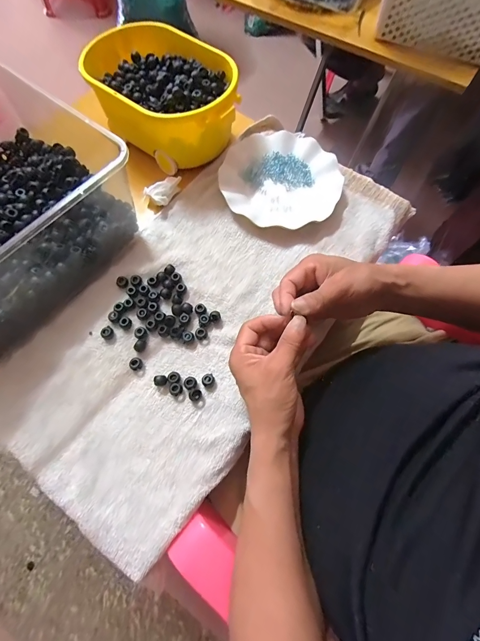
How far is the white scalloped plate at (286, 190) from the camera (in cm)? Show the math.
Edges: (218, 179), (344, 179)
Physical size ≈ 19.8 cm
Size in pixels = 344 - 218 = 126 px
Focal length ≈ 300 px
Depth = focal length × physical size / size in pixels = 300 × 19.8 / 126 = 47.1 cm
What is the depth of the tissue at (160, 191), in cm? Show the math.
Edges: (144, 195), (181, 177)
Physical size ≈ 6.4 cm
Size in pixels = √((181 - 144)² + (195 - 177)²) = 41 px
Depth = focal length × physical size / size in pixels = 300 × 6.4 / 41 = 46.8 cm
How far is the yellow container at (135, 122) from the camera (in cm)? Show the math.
Edges: (79, 72), (238, 72)
Physical size ≈ 24.7 cm
Size in pixels = 238 - 79 = 159 px
Depth = focal length × physical size / size in pixels = 300 × 24.7 / 159 = 46.6 cm
